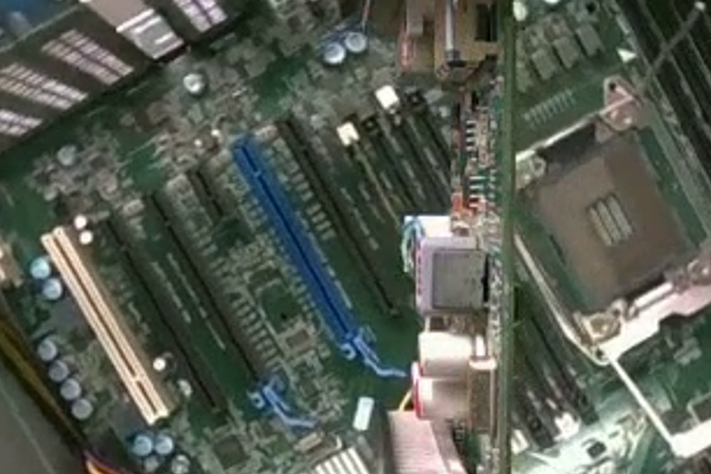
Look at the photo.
The processor chip at (600, 205) length? Round it. Answer: around 7cm
How wide must the gripper open to fit around the processor chip at (600, 205)? Round it. Answer: around 5cm
Between the processor chip at (600, 205) and the motherboard at (198, 240), how far is it? Round it. Answer: around 16cm
